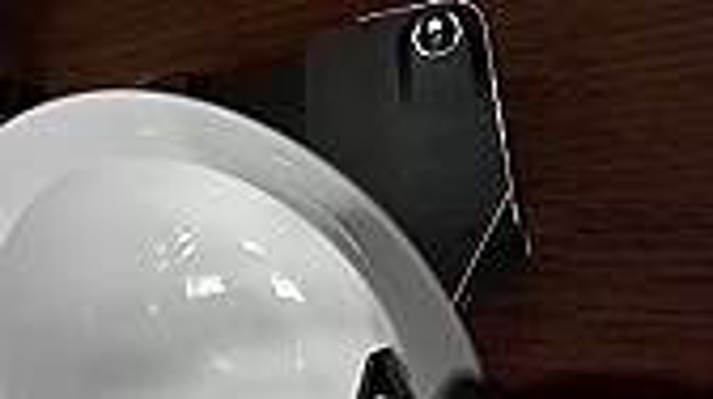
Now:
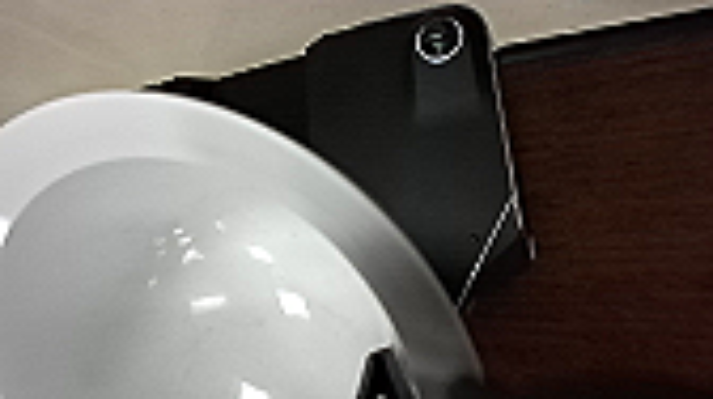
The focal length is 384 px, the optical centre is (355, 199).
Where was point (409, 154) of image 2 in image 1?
[405, 150]
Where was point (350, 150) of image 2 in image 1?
[346, 147]
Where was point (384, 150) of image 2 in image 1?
[380, 146]
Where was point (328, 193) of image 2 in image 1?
moved
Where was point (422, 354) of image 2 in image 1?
on the gripper
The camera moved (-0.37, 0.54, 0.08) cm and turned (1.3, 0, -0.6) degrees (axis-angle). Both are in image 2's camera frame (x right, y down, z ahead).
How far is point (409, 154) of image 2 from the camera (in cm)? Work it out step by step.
Same point in image 1: (405, 150)
Lens distortion: small
Corrected for the turn = (405, 150) rotated by (-1.3, 0, 0.6) degrees = (405, 159)
Parallax in y = 159 − 154 = 5 px, too small to triangulate
Depth by eye ≈ 41.8 cm
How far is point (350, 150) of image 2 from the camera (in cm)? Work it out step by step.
Same point in image 1: (346, 147)
Lens distortion: small
Corrected for the turn = (346, 147) rotated by (-1.3, 0, 0.6) degrees = (347, 156)
Parallax in y = 156 − 150 = 6 px, too small to triangulate
Depth by eye ≈ 44.3 cm
